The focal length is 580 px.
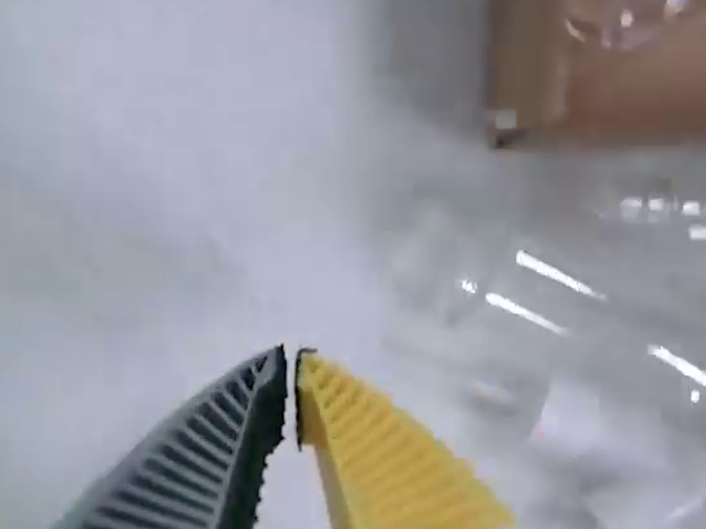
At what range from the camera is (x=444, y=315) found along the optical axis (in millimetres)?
188

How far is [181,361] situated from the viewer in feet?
0.614

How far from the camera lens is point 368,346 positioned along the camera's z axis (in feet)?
0.616

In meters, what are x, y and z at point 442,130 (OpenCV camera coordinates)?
(0.028, -0.042, 0.186)

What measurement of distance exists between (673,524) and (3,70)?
26.0cm

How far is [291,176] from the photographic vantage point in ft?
0.611

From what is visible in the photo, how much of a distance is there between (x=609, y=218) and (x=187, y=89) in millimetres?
140

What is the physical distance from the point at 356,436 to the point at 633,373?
0.122 m

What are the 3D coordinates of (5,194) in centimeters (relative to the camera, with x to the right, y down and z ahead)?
(-11.2, -2.3, 18.6)

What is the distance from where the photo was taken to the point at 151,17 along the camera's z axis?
18.5 centimetres

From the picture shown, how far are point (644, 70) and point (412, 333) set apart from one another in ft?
0.351

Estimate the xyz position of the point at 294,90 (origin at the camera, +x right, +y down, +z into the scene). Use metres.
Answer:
(-0.018, -0.055, 0.186)

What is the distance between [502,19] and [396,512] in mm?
148

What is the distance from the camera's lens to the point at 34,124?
0.185 metres

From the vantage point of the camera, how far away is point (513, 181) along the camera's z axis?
0.187 metres

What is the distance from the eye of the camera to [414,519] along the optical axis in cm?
8.7

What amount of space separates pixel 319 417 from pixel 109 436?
0.110m

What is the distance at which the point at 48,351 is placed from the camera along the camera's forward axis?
0.615ft
